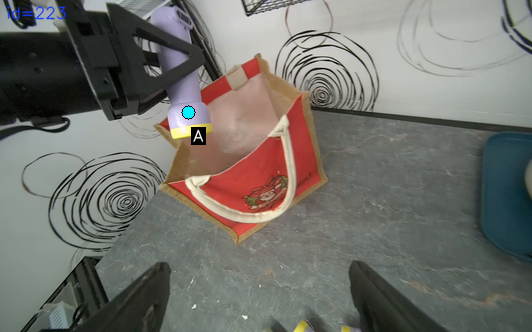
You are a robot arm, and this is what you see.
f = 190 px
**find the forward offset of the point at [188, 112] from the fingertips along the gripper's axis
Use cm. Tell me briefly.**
About 14.2 cm along the axis.

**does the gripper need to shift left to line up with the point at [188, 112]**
yes

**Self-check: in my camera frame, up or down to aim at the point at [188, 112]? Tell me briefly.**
Up in the wrist-cam view.

